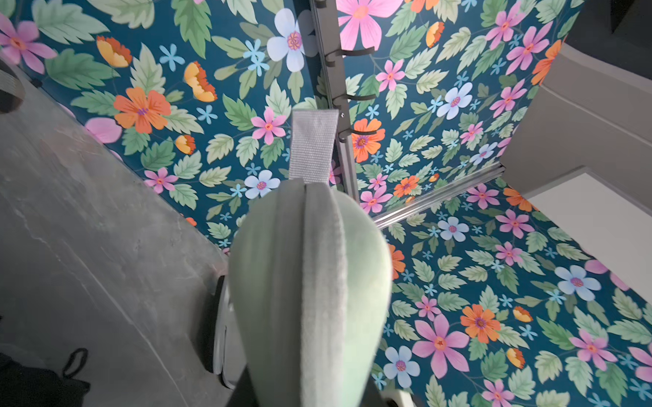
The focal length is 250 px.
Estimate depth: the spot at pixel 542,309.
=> 27.3 in
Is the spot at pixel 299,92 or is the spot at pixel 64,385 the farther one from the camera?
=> The spot at pixel 299,92
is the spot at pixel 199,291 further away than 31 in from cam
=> Nope
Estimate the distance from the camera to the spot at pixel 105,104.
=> 13.7 in
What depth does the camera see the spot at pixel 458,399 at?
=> 24.4 in
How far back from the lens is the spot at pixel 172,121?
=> 15.9 in
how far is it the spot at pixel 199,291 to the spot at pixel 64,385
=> 12.6 in
